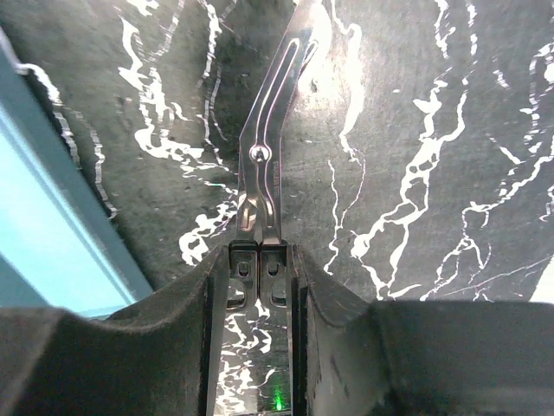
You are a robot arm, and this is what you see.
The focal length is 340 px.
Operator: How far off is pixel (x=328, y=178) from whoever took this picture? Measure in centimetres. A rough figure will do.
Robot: 19
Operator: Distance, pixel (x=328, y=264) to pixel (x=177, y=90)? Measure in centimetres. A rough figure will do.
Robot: 14
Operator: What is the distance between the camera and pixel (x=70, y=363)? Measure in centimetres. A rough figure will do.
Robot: 3
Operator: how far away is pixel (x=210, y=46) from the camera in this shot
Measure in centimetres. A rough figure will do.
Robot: 14
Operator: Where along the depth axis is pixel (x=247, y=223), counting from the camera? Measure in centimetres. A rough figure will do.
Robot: 15
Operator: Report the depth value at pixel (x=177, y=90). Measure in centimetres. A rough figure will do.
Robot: 15
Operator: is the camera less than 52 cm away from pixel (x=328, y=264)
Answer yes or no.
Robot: yes
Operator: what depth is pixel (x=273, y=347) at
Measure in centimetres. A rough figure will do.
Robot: 29
